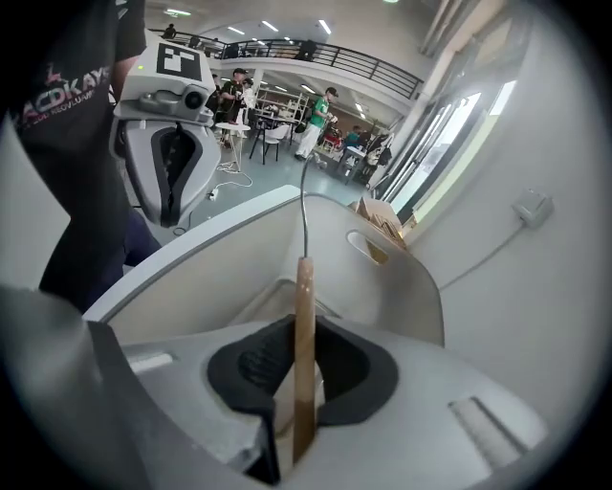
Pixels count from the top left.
Seen from the camera, the spot at pixel (363, 155) lies at a depth of 2.88 metres.
The distance separating the spot at pixel (366, 131) and the spot at pixel (292, 128) is roughly 2.18 metres.
The camera is separated from the spot at pixel (225, 162) by 2.19 metres.
The extra depth of the spot at pixel (292, 128) over the spot at pixel (208, 201) is 1.99 metres.
